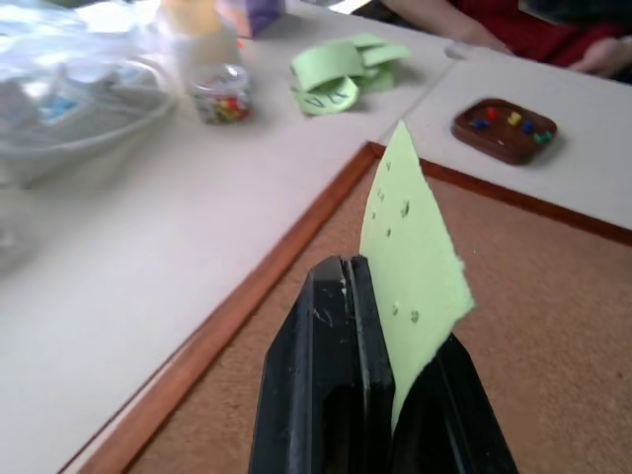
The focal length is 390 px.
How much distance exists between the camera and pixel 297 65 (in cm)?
44.0

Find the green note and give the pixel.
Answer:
[415,267]

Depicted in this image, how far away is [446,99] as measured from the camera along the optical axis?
1.366 ft

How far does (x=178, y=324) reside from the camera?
9.32 inches

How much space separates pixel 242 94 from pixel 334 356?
0.365 m

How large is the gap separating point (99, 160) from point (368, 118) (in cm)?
26.2

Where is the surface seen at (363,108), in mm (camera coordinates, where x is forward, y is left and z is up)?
(408, -50, 137)

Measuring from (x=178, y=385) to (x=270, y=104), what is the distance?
30.0cm

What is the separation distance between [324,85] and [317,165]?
0.139 m

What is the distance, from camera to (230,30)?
0.378 meters

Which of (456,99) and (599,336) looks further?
(456,99)

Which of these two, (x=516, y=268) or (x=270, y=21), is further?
(x=270, y=21)

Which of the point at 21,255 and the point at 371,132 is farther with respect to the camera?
the point at 371,132

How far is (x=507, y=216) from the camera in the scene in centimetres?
29.9

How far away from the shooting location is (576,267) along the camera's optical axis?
263 mm

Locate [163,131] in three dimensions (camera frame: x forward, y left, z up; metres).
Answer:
(0.385, 0.152, 0.106)

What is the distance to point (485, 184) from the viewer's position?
1.042 ft

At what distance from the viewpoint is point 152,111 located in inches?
15.52
